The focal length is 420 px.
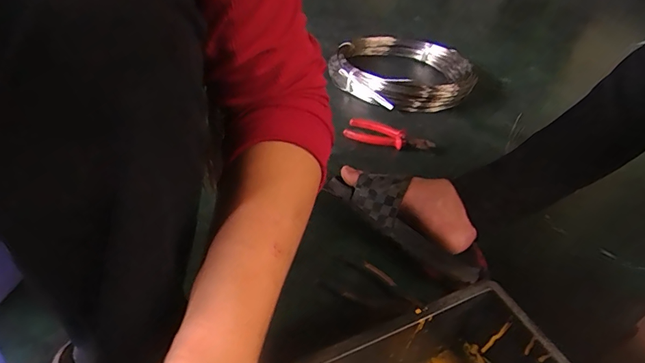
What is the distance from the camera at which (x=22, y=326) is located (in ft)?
1.595

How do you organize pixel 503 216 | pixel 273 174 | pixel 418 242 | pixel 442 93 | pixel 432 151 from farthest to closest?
pixel 442 93 → pixel 432 151 → pixel 503 216 → pixel 418 242 → pixel 273 174

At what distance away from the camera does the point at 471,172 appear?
0.702 metres

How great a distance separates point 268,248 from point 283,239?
1.3 centimetres

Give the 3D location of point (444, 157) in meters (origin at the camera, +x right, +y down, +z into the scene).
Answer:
(0.248, -0.048, 0.860)

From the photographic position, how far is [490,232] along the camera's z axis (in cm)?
72.5

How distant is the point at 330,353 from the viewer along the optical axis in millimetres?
369

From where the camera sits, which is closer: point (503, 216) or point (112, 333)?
point (112, 333)

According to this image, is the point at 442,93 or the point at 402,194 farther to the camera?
the point at 442,93

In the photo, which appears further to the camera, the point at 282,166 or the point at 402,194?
the point at 402,194

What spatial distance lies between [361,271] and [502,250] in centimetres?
28.1

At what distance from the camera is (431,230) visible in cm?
61.3

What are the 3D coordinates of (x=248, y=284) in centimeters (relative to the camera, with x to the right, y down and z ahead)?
(-3.2, 4.5, 18.5)

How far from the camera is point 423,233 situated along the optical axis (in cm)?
61.3

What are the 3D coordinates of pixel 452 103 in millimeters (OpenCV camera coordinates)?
(326, -197, 1059)

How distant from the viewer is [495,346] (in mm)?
460

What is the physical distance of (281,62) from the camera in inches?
9.86

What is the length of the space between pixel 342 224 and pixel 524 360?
305 mm

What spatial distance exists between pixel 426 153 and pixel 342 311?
448 millimetres

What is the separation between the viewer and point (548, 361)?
402 mm

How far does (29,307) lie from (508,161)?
681 millimetres

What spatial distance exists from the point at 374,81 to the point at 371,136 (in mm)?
199

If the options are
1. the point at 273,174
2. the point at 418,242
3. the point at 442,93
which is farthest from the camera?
the point at 442,93
